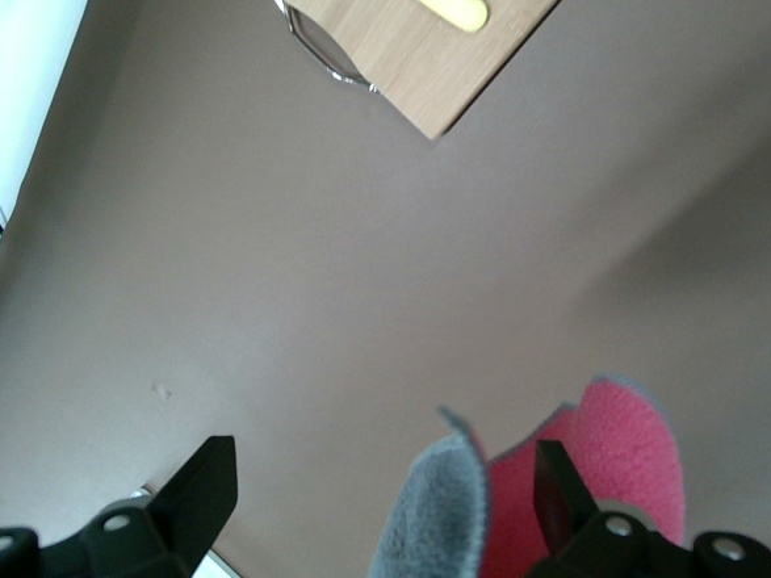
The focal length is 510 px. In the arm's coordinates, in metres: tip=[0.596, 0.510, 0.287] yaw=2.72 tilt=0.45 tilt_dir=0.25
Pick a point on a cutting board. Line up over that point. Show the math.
Cutting board: pixel (430, 66)
Spot straight below the gripper: (530, 213)
Gap right in the picture ≈ -0.079 m
Gap up in the picture ≈ 0.110 m
Picture right, in the arm's axes = (cos(yaw), sin(yaw)) = (cos(2.72), sin(2.72)) = (-0.912, 0.409)
Picture up, in the arm's axes = (-sin(yaw), cos(yaw)) = (-0.409, -0.912)
Move = gap right × picture right + gap up × picture up = -0.079 × (-0.912, 0.409) + 0.110 × (-0.409, -0.912) = (0.027, -0.133) m
New position = tip + move = (0.596, 0.510) + (0.027, -0.133) = (0.623, 0.377) m
Distance to move = √(0.027² + (-0.133)²) = 0.136 m
Lined up before the move (within 0.02 m)? 0.136 ≥ 0.02, so no
